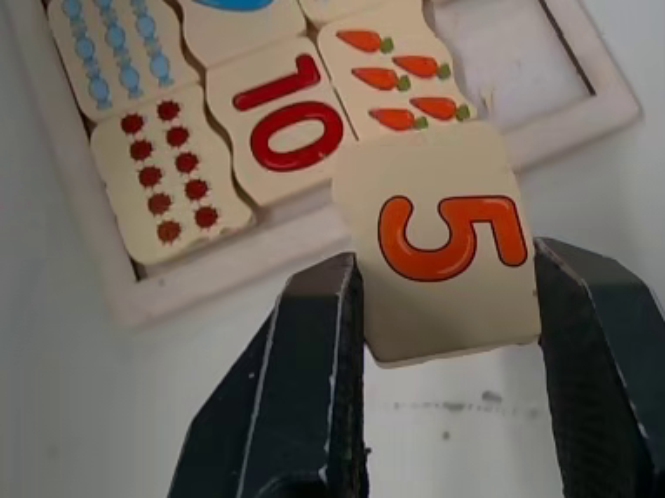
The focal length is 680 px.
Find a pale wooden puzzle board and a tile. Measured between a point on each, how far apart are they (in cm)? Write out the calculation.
Pale wooden puzzle board: at (505, 30), depth ≈ 16.5 cm
Tile: at (427, 202), depth ≈ 10.1 cm
Offset in the image plane ≈ 5.0 cm
Depth offset = 16.5 - 10.1 = 6.4 cm
Straight-line distance = √(offset in the image plane² + depth offset²) = √(5.0² + 6.4²) = 8.1 cm
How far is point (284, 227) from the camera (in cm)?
15.2
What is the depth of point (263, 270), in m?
0.15
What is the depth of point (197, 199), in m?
0.15
